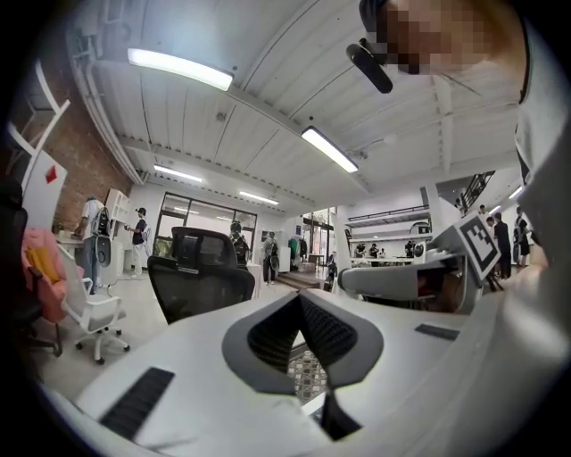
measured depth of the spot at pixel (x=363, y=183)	9.4 ft
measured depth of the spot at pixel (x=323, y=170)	9.0 ft
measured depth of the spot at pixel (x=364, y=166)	7.9 ft
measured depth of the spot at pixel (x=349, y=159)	5.9 ft
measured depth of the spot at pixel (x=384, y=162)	7.1 ft
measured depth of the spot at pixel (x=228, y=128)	5.7 ft
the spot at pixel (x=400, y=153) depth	6.0 ft
